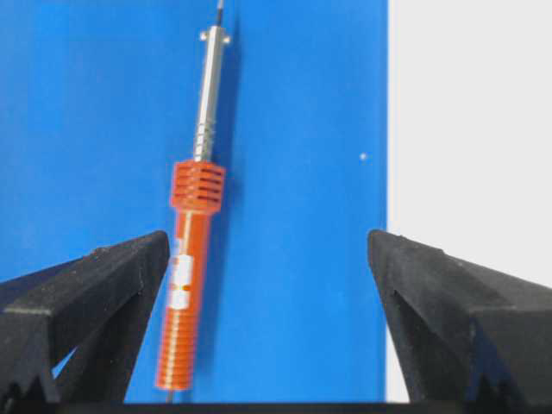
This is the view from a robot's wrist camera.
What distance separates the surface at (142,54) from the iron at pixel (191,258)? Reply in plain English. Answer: Best guess: 0.109 m.
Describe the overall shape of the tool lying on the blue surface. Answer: It is long, thin and straight, like a rod.
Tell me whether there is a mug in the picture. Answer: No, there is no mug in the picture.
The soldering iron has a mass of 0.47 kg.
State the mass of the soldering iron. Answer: 0.47 kg
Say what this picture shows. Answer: A soldering iron with an orange handle lies on a blue surface beside a white area, with two dark gripper fingers at the lower edge.
